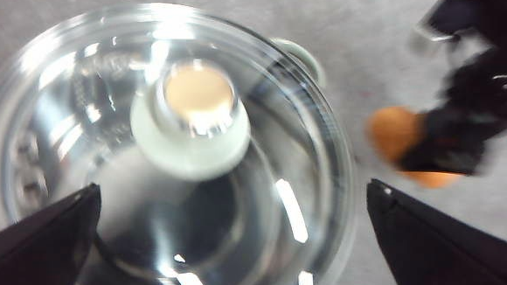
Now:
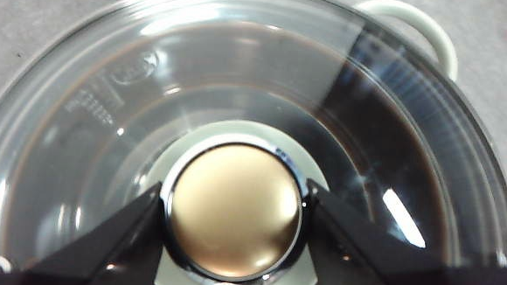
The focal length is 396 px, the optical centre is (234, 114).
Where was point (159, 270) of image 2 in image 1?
[146, 146]
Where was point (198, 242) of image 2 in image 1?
[178, 112]
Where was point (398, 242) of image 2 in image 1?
on the gripper
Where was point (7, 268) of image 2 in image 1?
on the gripper
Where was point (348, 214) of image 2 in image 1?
on the gripper
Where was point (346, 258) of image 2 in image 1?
on the gripper
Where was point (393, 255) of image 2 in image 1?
on the gripper
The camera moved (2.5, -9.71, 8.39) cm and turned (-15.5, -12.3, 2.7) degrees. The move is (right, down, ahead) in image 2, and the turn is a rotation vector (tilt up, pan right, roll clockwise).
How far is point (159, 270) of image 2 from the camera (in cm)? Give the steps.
In image 1: (146, 146)
Lens distortion: small
Corrected for the turn = (146, 146) rotated by (15.5, 12.3, -2.7) degrees = (231, 40)
Parallax in y = 40 - 270 = -230 px
Pixels from centre = 40 - 114 = -74 px
Depth = (focal length · move down - pixels from centre · move ahead) / parallax = (396 · (-9.71) - (-74) · 8.39) / (-230) = (-3845.16 - (-620.86)) / (-230) = -3224.3 / (-230) = 14.0 cm
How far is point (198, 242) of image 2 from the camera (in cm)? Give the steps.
In image 1: (178, 112)
Lens distortion: small
Corrected for the turn = (178, 112) rotated by (15.5, 12.3, -2.7) degrees = (261, 3)
Parallax in y = 3 - 242 = -239 px
Pixels from centre = 3 - 114 = -111 px
Depth = (focal length · move down - pixels from centre · move ahead) / parallax = (396 · (-9.71) - (-111) · 8.39) / (-239) = (-3845.16 - (-931.29)) / (-239) = -2913.87 / (-239) = 12.2 cm
